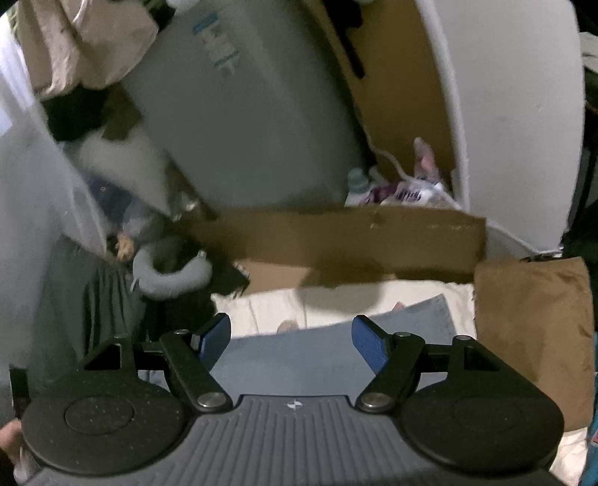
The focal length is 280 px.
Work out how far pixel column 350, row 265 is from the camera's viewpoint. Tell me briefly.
Estimated at 739 millimeters.
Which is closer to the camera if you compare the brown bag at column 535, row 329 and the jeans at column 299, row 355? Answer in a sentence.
Pretty sure it's the brown bag.
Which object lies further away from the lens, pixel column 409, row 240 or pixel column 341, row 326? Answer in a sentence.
Pixel column 341, row 326 is farther.
